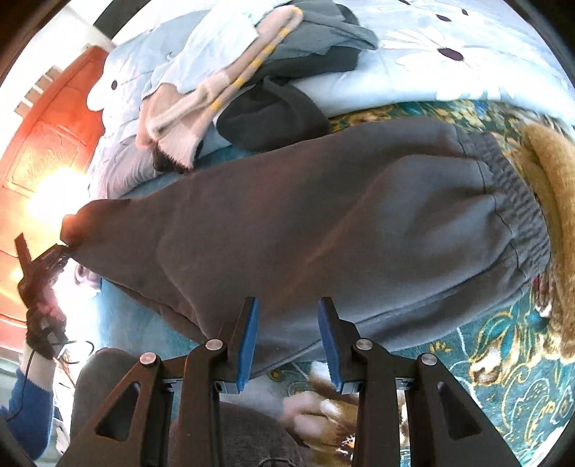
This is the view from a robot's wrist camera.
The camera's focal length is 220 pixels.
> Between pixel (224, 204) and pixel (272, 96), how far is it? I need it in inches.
~5.9 in
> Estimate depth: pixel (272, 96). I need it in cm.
The depth is 22.9 cm.
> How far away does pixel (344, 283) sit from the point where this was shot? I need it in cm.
Roughly 13.1 cm from the viewpoint.
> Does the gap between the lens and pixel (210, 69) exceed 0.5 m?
No.
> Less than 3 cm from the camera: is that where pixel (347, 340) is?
No.
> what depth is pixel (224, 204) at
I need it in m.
Around 0.224 m.
